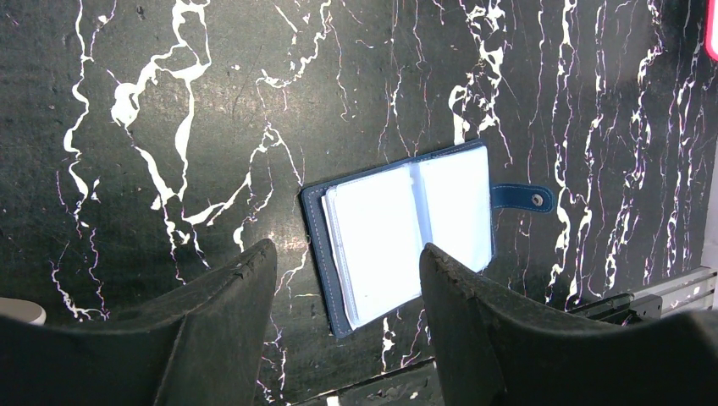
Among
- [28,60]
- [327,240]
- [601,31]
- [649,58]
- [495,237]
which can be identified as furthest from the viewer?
[649,58]

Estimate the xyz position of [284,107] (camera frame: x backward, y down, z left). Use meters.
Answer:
(-0.212, -0.057, 0.039)

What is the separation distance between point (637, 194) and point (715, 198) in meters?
0.25

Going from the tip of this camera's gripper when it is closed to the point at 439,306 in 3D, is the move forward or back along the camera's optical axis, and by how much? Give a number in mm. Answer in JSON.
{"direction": "back", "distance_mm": 35}

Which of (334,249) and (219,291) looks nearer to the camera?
(219,291)

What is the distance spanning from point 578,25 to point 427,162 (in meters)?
0.23

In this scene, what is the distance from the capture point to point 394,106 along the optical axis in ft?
0.82

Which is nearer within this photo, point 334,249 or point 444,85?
point 334,249

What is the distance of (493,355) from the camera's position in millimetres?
72

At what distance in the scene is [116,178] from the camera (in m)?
0.17

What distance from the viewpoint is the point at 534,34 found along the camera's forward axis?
12.27 inches

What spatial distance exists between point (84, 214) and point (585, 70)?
42.2 cm

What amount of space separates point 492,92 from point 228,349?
27.9 centimetres

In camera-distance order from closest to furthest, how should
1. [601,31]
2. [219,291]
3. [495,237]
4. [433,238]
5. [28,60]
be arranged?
[219,291] → [28,60] → [433,238] → [495,237] → [601,31]

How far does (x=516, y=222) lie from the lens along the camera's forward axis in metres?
0.33

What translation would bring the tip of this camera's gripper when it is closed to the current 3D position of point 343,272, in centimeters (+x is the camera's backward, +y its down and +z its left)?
(-8.3, 2.4, 0.3)

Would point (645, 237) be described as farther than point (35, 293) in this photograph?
Yes

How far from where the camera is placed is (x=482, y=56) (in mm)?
284

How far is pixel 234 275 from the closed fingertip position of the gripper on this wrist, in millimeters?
55

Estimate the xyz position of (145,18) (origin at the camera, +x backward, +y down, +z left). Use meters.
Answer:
(-0.173, -0.090, 0.099)

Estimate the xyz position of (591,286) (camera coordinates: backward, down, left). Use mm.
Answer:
(-407, 90, -269)

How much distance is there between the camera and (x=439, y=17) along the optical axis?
0.851 feet

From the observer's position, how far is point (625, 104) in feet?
1.31

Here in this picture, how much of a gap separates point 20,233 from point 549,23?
0.40 metres

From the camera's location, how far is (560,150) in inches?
13.75

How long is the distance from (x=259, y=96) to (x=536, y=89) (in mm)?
248

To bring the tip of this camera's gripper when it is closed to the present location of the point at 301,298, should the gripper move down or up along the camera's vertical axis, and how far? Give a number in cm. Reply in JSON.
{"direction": "down", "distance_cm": 4.0}
